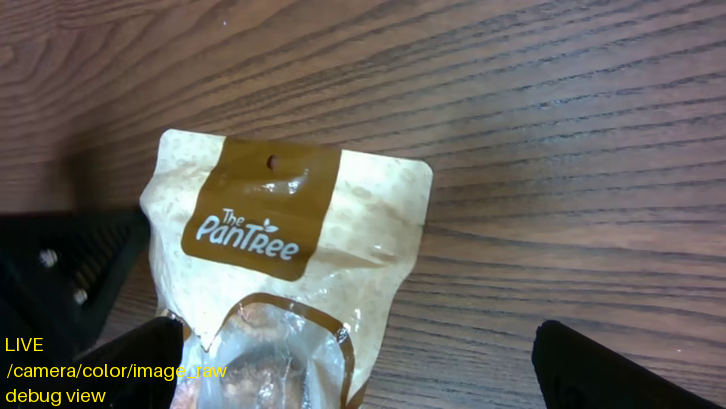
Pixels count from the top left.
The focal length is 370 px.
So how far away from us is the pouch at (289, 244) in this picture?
Roughly 0.170 metres.
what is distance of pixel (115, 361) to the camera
I'd say 0.071 metres.
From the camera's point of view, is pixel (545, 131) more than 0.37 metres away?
no
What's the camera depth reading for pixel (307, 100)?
Pixel (307, 100) sits about 0.182 metres away.
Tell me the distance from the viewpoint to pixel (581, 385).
Maybe 0.076 metres.
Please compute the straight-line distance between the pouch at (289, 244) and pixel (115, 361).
0.101 metres
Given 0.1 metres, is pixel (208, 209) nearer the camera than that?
no
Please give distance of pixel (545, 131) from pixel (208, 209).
I get 0.158 metres.
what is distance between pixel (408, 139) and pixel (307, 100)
They're about 0.055 metres apart.
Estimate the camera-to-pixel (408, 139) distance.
Close to 0.166 metres.
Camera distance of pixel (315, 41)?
Somewhere near 0.178 metres.
